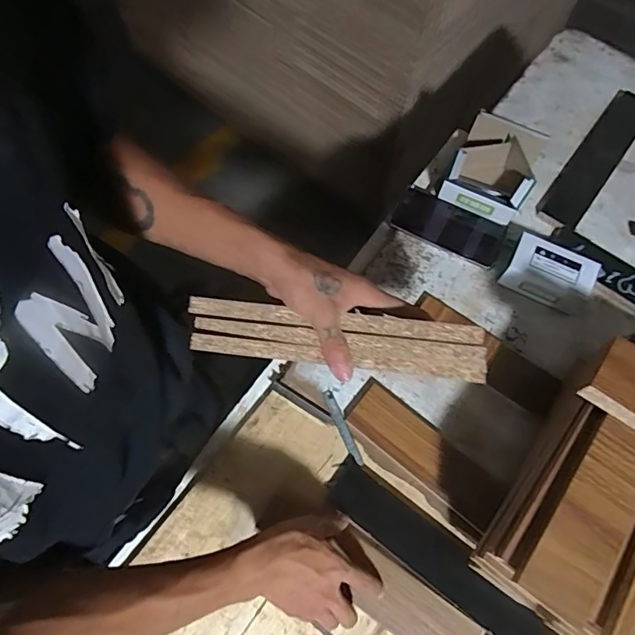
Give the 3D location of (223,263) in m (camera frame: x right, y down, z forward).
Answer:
(-0.089, -0.051, 0.457)

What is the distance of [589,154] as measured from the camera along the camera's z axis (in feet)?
2.54

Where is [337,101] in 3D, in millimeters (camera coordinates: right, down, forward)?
(50, -541, 1215)

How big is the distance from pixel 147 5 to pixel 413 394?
155.4 centimetres

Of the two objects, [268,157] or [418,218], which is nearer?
[418,218]

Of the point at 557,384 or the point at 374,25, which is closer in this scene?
the point at 557,384

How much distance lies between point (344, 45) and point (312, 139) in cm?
33.4

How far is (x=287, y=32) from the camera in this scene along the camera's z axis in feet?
3.81

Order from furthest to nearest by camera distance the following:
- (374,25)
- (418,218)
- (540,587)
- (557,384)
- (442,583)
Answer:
(374,25)
(418,218)
(557,384)
(442,583)
(540,587)

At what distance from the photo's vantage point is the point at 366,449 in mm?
612

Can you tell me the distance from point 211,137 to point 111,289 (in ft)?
5.18

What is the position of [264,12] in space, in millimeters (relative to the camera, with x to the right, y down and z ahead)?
(-126, -731, 1161)

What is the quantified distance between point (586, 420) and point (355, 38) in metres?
0.92

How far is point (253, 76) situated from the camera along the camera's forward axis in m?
1.38

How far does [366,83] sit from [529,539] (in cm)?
100.2

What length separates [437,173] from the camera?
2.574 feet

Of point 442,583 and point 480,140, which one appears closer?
point 442,583

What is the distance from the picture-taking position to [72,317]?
0.26m

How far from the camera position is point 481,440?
2.013 feet

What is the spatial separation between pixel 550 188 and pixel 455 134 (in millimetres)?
176

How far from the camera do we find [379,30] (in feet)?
3.21

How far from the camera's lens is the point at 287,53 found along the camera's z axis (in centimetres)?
121.0

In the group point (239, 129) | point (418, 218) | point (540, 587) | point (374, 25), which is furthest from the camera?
point (239, 129)
